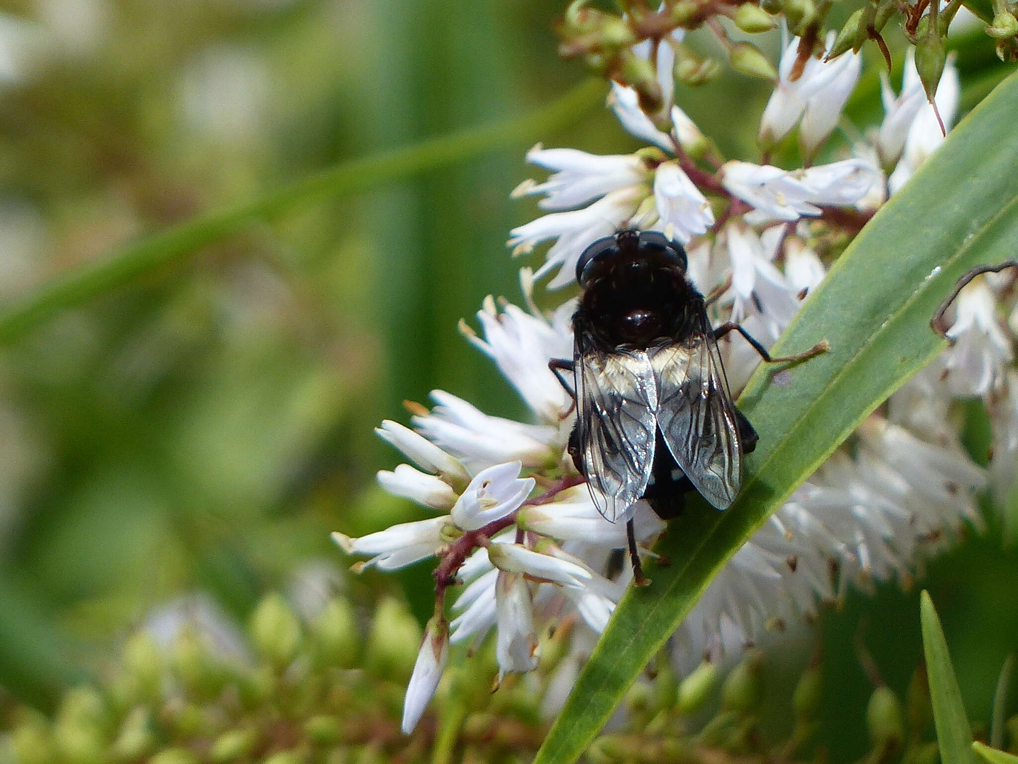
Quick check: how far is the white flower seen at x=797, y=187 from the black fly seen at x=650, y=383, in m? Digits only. 0.010
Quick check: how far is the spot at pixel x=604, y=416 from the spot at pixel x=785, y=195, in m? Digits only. 0.012
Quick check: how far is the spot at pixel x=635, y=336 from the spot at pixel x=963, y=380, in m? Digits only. 0.014
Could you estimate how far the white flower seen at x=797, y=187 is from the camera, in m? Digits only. 0.069
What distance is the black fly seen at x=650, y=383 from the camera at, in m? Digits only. 0.072
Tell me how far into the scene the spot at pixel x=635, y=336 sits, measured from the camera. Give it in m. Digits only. 0.074
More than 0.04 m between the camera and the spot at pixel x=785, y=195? Yes
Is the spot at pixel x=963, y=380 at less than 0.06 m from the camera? No
